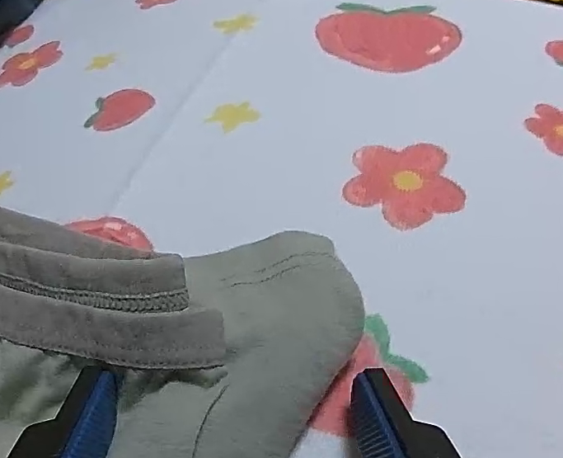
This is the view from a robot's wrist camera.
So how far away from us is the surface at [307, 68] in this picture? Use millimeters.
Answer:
About 241 mm from the camera.
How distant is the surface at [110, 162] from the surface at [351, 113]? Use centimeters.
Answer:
Estimated: 10.6 cm.
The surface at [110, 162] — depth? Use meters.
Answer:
The camera is 0.212 m from the surface at [110, 162].
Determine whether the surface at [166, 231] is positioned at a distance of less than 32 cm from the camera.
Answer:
yes
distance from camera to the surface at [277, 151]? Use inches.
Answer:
7.9 in or so.
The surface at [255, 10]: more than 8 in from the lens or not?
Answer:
yes
